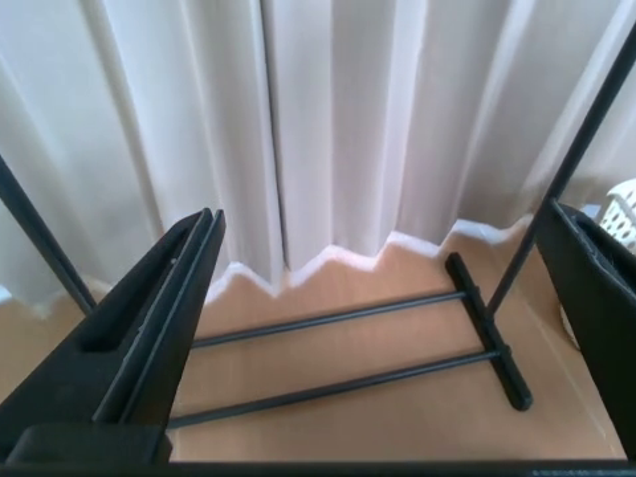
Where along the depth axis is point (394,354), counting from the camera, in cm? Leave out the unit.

95.9

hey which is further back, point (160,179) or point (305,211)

point (305,211)

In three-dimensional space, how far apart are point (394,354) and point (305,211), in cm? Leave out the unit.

37.6

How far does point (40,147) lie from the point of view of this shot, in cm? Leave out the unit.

72.3

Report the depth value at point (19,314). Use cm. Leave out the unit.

104.4

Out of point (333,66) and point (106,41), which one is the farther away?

point (333,66)

